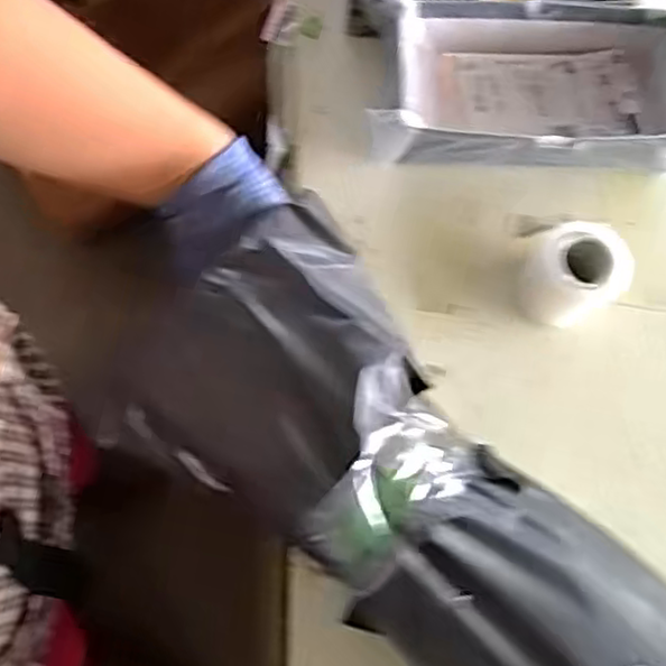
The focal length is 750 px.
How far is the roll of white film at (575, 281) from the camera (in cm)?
51.2
